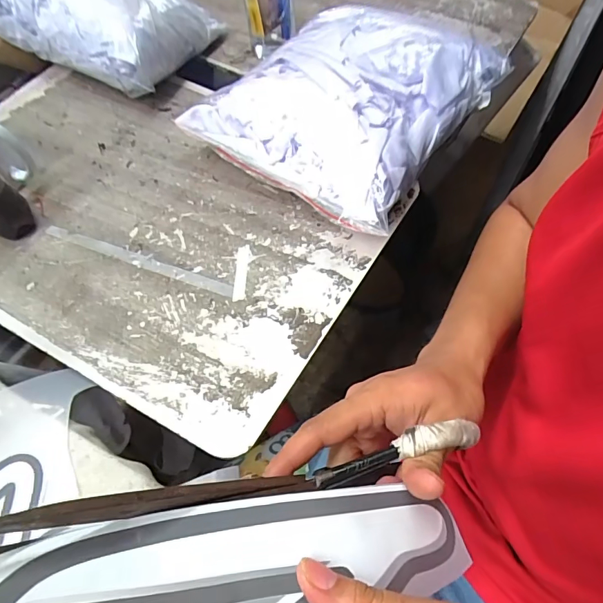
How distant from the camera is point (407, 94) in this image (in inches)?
21.05

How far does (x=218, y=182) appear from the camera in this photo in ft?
1.86

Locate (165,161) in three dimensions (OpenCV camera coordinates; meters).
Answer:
(-0.166, -0.170, 0.592)

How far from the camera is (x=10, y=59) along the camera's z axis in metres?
0.68

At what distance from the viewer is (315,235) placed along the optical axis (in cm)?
51.5

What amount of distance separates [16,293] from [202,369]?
224 mm

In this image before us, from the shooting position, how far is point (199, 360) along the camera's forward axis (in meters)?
0.44

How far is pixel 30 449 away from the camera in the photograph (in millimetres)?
406

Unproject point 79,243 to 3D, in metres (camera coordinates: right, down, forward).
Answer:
(-0.244, -0.060, 0.525)

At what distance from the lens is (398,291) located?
1252mm

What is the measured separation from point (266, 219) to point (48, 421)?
1.005ft

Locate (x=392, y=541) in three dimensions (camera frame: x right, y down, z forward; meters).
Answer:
(0.045, 0.118, 0.197)

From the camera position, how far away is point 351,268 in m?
0.49

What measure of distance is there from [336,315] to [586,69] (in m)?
1.00

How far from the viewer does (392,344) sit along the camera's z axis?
132.8 cm

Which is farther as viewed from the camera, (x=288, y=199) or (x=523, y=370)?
(x=288, y=199)

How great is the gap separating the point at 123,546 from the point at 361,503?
10.3 cm

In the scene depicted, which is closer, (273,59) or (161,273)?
(161,273)

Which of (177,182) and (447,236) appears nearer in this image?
(177,182)

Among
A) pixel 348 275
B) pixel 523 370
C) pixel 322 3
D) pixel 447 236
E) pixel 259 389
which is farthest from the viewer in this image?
pixel 447 236

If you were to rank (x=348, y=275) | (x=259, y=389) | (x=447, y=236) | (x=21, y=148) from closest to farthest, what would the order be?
(x=259, y=389) < (x=348, y=275) < (x=21, y=148) < (x=447, y=236)

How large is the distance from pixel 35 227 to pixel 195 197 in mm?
181

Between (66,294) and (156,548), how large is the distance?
0.39m
